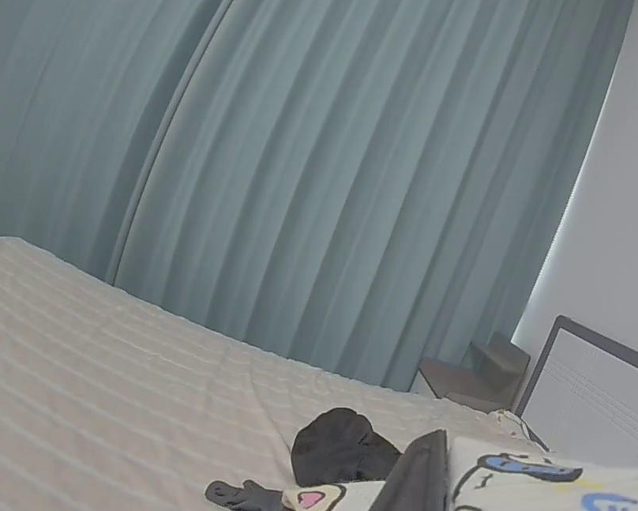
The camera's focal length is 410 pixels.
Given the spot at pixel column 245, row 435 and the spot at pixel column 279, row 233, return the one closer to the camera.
I'd say the spot at pixel column 245, row 435.
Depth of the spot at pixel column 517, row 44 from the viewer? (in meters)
Roughly 1.52 metres from the viewpoint.
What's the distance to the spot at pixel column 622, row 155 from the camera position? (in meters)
Its depth is about 1.29 metres.
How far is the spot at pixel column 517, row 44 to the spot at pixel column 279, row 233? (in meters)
1.32 metres
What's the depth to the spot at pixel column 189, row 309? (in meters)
Maybe 1.68 metres.
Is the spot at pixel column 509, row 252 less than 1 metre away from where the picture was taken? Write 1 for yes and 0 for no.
0
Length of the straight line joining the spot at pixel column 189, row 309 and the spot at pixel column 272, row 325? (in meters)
It comes to 0.34 metres.
